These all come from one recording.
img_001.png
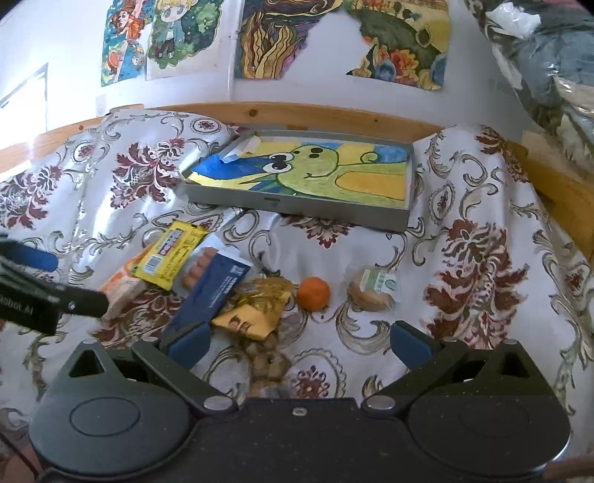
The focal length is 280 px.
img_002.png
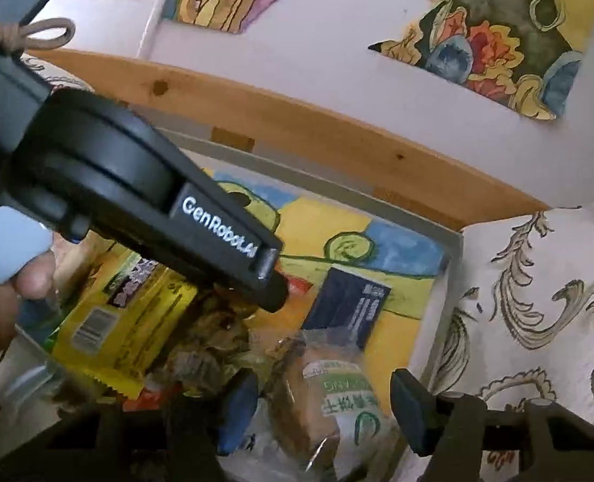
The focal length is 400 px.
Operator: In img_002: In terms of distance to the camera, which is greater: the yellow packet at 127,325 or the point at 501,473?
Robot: The yellow packet at 127,325
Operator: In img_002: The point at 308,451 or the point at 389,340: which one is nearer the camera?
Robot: The point at 308,451
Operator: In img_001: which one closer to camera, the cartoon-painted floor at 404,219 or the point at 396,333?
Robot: The point at 396,333
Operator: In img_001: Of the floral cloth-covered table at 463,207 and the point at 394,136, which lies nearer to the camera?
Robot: The floral cloth-covered table at 463,207
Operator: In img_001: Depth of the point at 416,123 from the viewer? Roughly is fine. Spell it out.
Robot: Fifty-three centimetres
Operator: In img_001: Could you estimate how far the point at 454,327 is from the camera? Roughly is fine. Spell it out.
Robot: Twenty-three centimetres
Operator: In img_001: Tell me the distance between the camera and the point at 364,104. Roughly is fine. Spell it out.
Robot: Fifty-nine centimetres
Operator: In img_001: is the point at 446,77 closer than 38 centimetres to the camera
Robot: Nope
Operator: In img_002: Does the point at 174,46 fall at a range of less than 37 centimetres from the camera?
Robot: Nope
